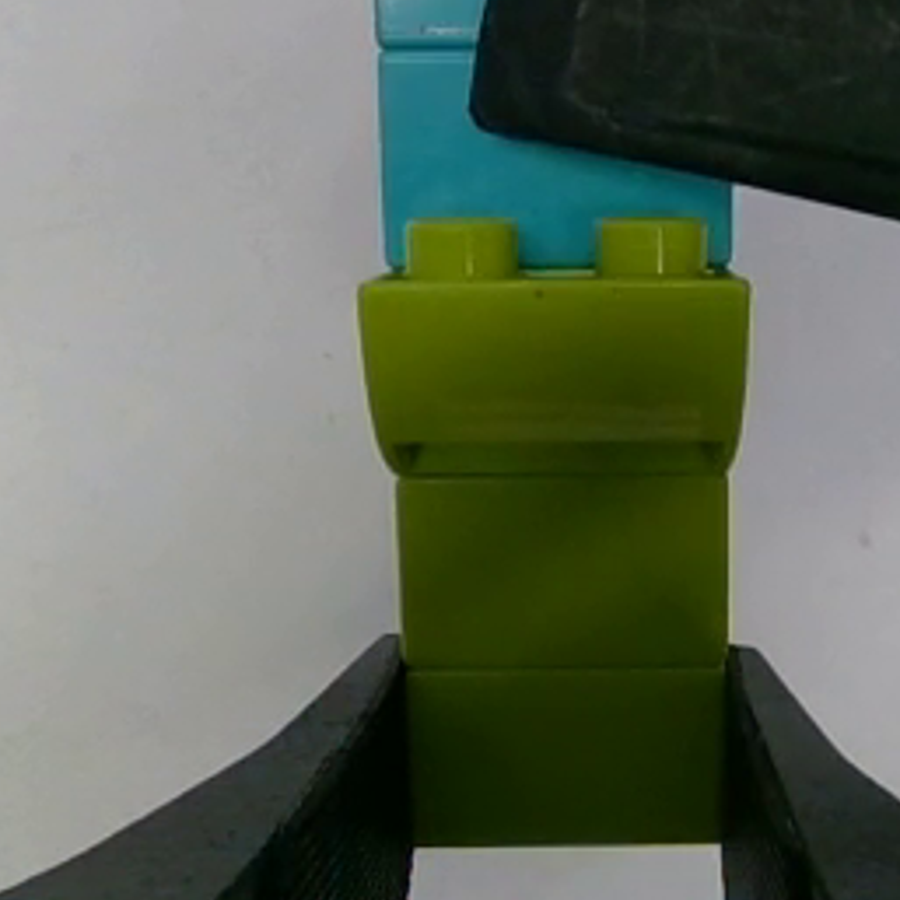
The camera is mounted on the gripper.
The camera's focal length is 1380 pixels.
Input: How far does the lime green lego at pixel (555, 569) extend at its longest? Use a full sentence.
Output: Judging from the image, the lime green lego at pixel (555, 569) is about 0.031 metres long.
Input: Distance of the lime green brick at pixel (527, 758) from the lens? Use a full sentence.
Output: The distance from the camera to the lime green brick at pixel (527, 758) is 0.136 metres.
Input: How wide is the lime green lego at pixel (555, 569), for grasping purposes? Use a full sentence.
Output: The lime green lego at pixel (555, 569) has a width of 0.019 metres.
